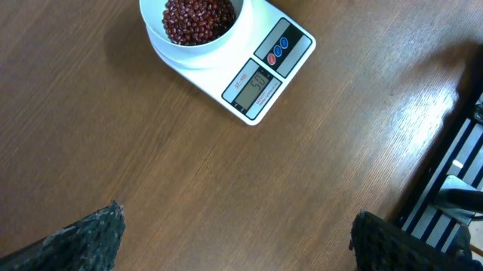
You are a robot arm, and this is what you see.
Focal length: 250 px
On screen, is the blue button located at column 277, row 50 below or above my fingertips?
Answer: above
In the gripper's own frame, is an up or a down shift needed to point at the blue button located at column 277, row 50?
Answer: up
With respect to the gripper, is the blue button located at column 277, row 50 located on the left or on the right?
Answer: right
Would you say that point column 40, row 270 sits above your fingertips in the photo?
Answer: no
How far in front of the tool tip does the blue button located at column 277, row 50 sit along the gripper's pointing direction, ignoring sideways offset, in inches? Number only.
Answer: 11.2
